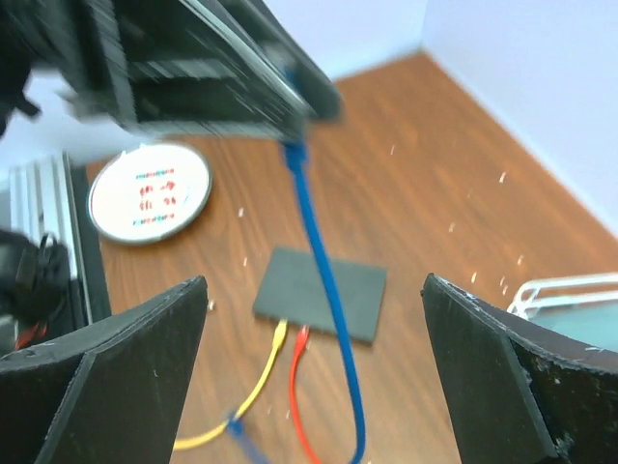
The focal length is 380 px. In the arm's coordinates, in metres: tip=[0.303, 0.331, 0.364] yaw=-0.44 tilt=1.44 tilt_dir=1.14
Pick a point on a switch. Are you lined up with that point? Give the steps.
Switch: pixel (314, 285)
Going straight down, the gripper lands at: (328, 412)
Gap right in the image: about -0.016 m
Gap up in the image: about 0.152 m
Image right, in the arm's axes = (cos(yaw), sin(yaw)) = (cos(-0.44), sin(-0.44)) = (0.905, -0.426)
Image up, in the arm's axes = (-sin(yaw), cos(yaw)) = (0.426, 0.905)
Move = gap right * image right + gap up * image up = -0.016 * (0.905, -0.426) + 0.152 * (0.426, 0.905) = (0.050, 0.144) m
Target = tip + move = (0.303, 0.331) + (0.050, 0.144) = (0.353, 0.475) m
Distance to move = sqrt(0.050^2 + 0.144^2) = 0.152 m
Lined up (within 0.02 m)? 0.152 >= 0.02, so no
